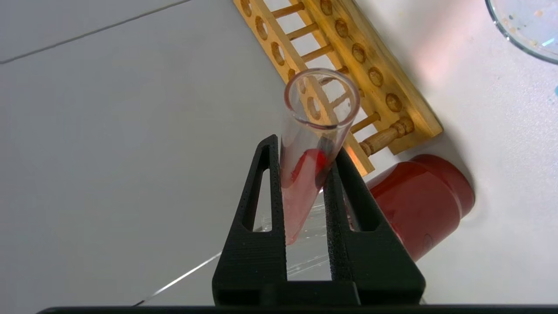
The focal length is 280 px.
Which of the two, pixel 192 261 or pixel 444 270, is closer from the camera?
pixel 444 270

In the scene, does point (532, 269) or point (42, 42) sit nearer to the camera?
point (532, 269)

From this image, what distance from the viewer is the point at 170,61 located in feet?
1.48

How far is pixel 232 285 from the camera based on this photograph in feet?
0.22

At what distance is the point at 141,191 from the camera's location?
0.40 m

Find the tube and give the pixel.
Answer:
[305,174]

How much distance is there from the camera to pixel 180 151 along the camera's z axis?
41.8 cm

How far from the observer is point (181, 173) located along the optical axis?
1.348 feet

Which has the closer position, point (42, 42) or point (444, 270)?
point (444, 270)

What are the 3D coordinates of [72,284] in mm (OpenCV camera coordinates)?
(-261, 165, 356)

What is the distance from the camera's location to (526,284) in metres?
0.25

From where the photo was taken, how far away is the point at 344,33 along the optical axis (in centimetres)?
28.0

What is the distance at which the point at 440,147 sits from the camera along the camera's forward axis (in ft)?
0.84

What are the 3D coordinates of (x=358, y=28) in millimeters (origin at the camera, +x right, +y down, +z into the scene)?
(75, -116, 255)

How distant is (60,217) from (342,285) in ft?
1.43

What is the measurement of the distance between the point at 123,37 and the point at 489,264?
1.861ft

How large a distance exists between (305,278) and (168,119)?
311mm

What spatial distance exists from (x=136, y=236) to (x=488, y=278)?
419 mm
